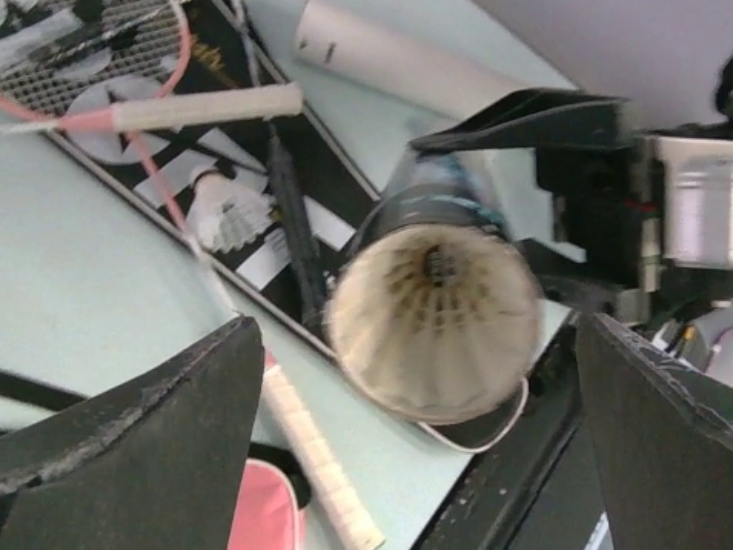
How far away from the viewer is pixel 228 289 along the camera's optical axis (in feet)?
1.917

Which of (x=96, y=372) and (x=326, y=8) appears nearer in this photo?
(x=96, y=372)

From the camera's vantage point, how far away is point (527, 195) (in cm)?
71.9

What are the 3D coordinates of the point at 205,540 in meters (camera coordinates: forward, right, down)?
(0.115, -0.027, 0.044)

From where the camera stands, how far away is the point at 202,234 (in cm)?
58.9

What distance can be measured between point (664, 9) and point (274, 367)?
62.9 centimetres

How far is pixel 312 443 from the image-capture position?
527 millimetres

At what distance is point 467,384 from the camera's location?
213 millimetres

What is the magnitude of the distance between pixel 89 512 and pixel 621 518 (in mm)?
85

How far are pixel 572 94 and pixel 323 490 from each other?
348 mm

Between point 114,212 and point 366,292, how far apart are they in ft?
1.452

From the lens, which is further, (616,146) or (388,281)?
(616,146)

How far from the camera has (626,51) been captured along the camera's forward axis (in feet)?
2.719

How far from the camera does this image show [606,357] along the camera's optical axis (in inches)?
4.77

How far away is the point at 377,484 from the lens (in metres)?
0.551

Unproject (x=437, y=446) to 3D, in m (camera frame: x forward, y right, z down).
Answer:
(0.577, 0.062, 0.148)

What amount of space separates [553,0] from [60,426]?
2.944 feet

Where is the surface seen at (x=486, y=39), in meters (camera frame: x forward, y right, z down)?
(0.813, 0.152, -0.299)

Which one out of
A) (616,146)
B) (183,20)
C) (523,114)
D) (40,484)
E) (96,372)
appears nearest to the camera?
(40,484)

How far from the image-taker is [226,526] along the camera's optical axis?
12.7cm

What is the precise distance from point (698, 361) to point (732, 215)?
19.49 inches

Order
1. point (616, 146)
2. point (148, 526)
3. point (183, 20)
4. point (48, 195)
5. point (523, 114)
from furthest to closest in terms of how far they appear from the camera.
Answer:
point (183, 20) → point (48, 195) → point (523, 114) → point (616, 146) → point (148, 526)

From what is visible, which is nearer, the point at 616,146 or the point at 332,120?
the point at 616,146
